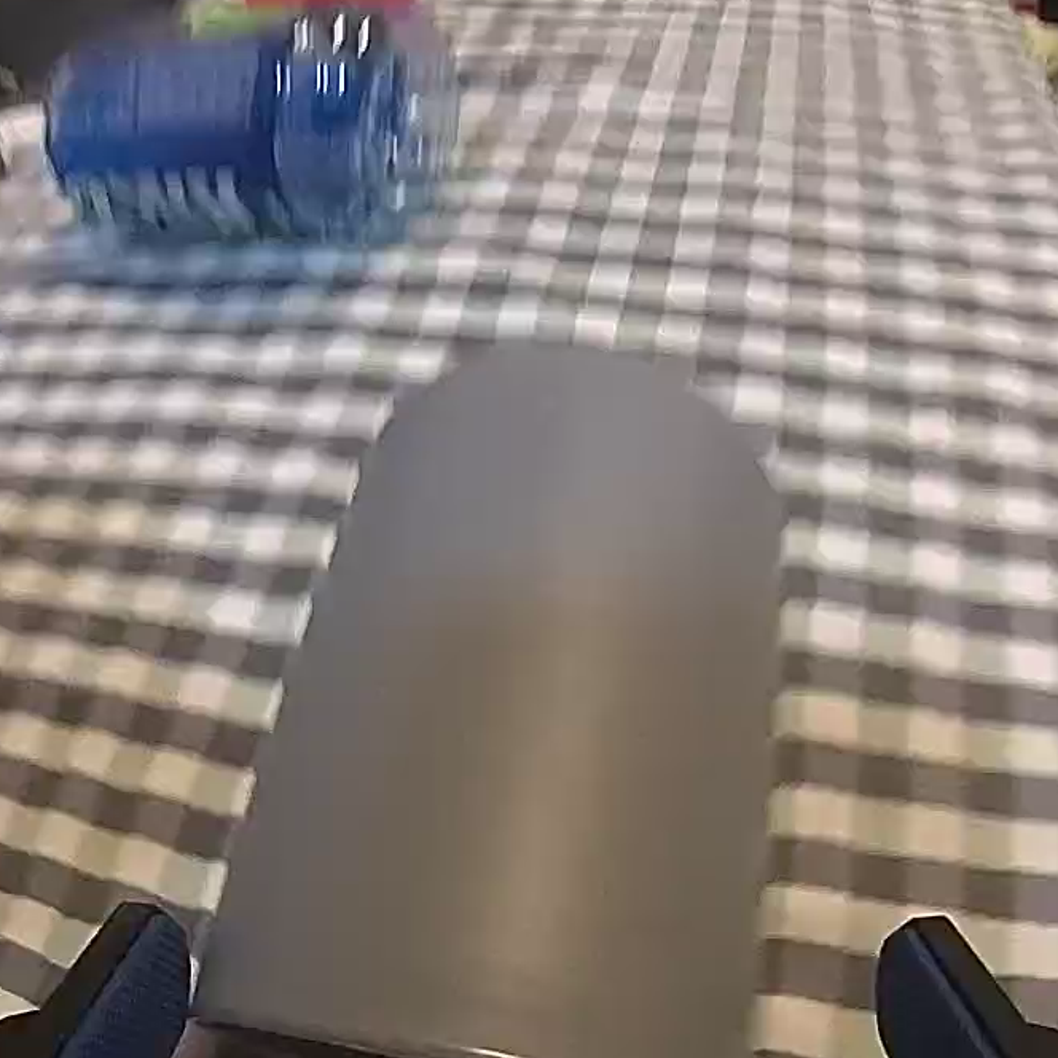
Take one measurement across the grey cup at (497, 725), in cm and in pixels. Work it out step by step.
Physical size ≈ 6.3 cm
Endpoints: (283, 697), (772, 762)
Apparent size = √((772 - 283)² + (762 - 697)²) = 493 px
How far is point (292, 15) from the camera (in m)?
0.216
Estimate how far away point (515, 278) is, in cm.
24.5
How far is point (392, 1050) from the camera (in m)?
0.091
